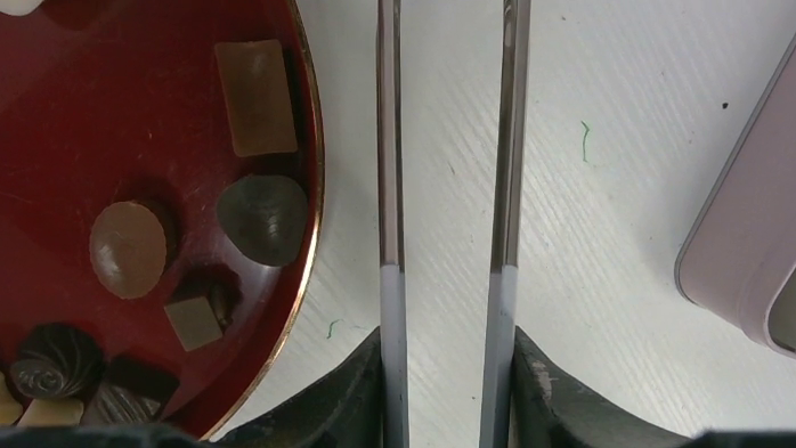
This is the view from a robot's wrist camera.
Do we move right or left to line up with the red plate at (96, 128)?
left
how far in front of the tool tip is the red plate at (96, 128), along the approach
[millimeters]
68
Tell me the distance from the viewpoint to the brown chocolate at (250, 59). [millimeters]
159
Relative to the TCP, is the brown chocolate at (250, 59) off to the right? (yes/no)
no
